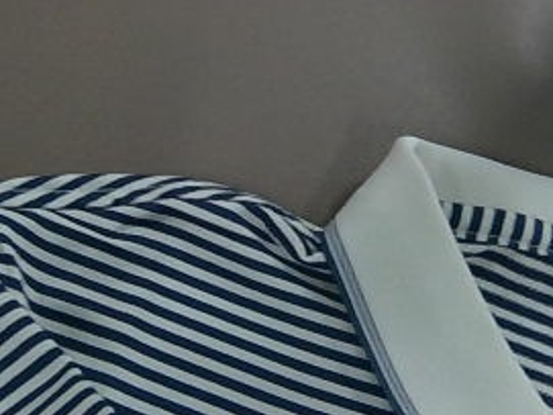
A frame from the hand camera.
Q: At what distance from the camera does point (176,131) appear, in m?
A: 0.306 m
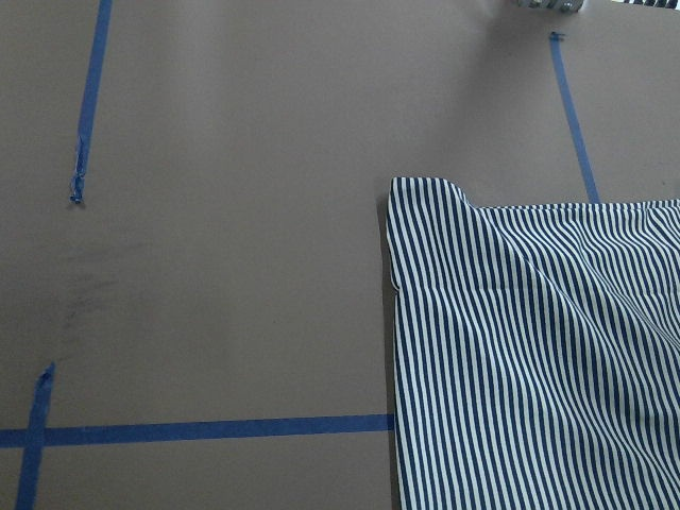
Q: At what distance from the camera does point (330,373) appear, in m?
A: 0.321 m
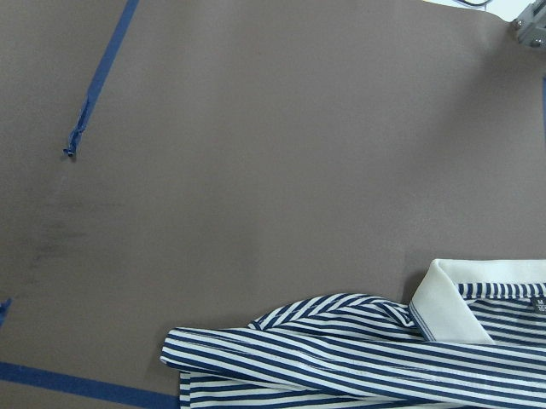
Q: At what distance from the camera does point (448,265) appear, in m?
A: 0.295 m
